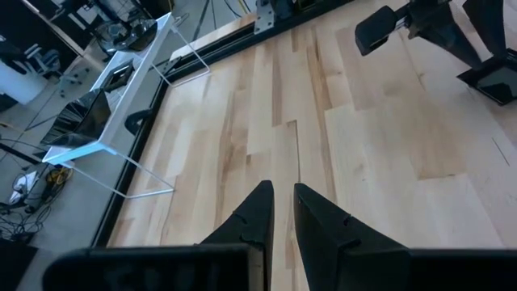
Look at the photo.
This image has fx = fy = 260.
- remaining gripper advance to the small square plate at 493,80: 0.215 meters
- required lateral move for the small square plate at 493,80: Right
